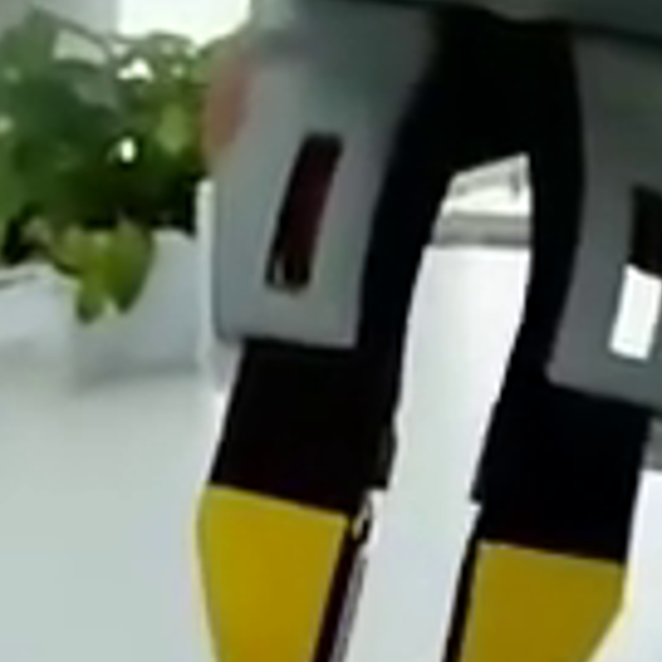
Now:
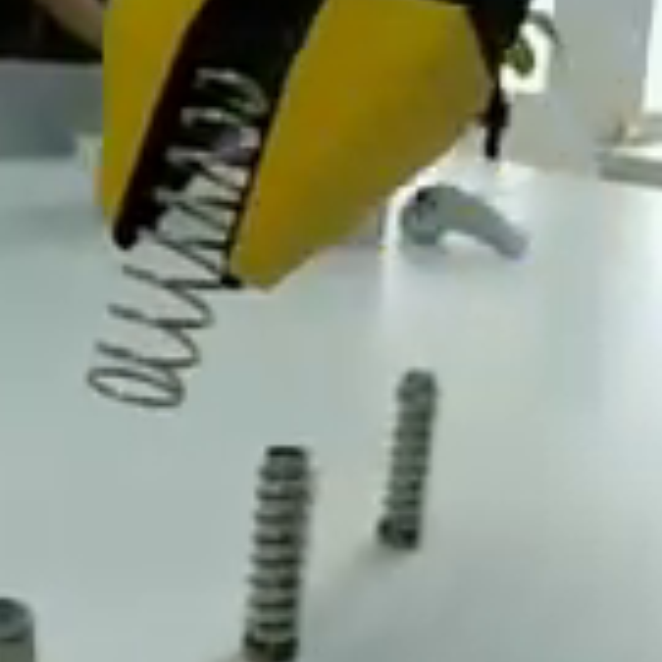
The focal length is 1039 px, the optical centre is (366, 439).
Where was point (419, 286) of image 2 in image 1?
hidden
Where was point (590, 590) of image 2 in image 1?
out of view
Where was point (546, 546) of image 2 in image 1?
out of view
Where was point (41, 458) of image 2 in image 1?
out of view
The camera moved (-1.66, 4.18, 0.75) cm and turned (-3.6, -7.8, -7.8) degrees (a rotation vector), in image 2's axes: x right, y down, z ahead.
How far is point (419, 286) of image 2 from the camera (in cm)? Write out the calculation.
In image 1: hidden, so can't triangulate
Depth by eye ≈ 76.9 cm
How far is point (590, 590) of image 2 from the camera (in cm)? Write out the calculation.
In image 1: out of view, so can't triangulate
Depth by eye ≈ 33.1 cm
